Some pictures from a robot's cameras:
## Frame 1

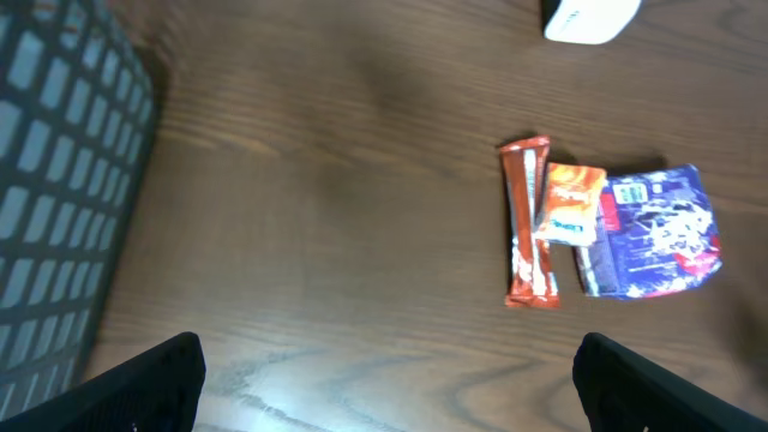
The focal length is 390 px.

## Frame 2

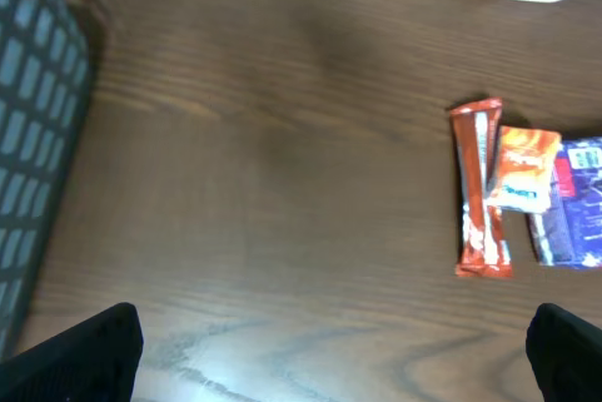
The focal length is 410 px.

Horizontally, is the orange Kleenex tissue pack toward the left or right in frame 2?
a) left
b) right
b
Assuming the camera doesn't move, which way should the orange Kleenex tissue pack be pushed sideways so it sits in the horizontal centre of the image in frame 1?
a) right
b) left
b
